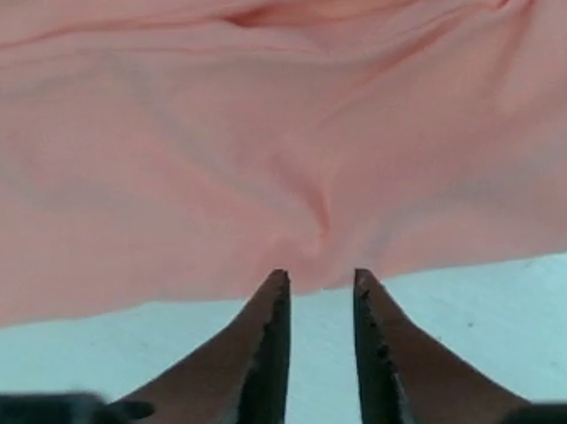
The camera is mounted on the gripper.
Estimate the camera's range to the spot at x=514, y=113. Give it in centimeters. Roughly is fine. 20
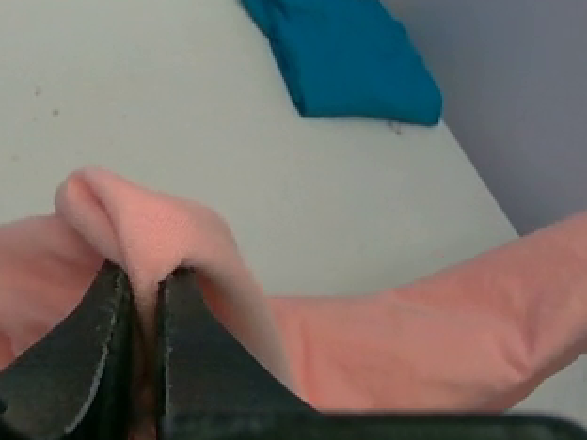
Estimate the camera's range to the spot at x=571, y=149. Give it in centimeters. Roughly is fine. 93
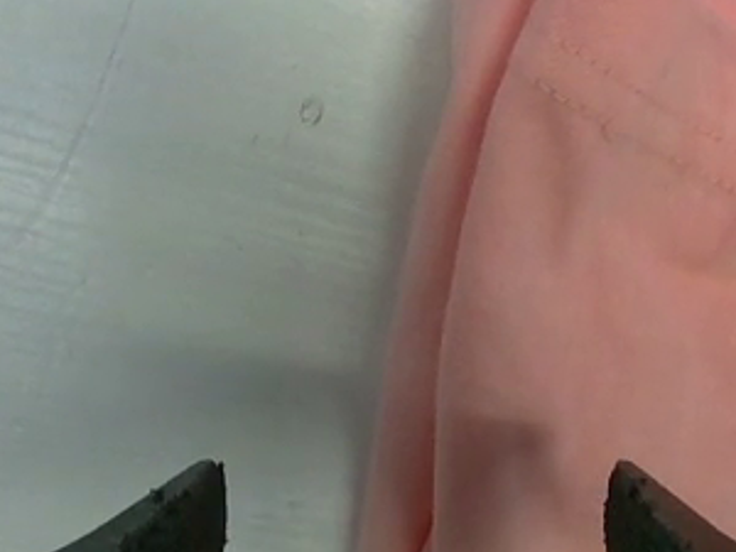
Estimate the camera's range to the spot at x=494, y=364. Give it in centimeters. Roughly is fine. 16
